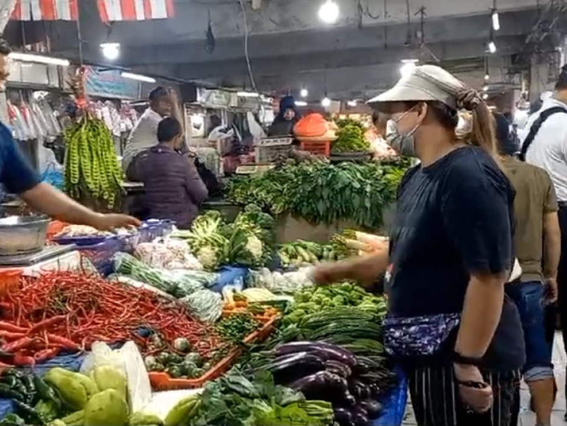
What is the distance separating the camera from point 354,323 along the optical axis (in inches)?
139

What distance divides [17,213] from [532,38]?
12.3 metres

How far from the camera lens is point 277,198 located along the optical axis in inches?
286

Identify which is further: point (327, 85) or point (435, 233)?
point (327, 85)

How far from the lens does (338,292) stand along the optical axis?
456 cm

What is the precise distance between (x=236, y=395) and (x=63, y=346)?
0.91 m

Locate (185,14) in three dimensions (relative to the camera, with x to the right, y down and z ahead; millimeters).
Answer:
(-1703, -3427, 13334)

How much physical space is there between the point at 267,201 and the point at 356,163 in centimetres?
138

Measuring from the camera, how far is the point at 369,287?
4.91 m

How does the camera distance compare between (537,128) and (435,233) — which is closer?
(435,233)

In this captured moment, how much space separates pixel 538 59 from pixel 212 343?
15896mm

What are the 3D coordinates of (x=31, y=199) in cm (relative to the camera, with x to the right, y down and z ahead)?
(-135, -7, 411)

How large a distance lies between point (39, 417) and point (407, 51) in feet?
57.5

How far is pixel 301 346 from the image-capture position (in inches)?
123

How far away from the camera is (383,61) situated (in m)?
21.0

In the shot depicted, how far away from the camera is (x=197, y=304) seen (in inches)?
162

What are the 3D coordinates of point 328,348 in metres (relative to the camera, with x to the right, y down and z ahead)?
(0.18, 0.55, 3.13)

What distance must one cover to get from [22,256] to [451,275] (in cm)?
195

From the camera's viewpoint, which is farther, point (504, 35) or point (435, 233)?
point (504, 35)

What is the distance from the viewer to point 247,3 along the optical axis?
12838mm

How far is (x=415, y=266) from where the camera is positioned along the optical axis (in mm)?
2612

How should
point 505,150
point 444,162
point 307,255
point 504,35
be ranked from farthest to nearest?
point 504,35
point 307,255
point 505,150
point 444,162

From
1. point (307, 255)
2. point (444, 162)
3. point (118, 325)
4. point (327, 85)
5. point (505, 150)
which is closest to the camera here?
point (444, 162)
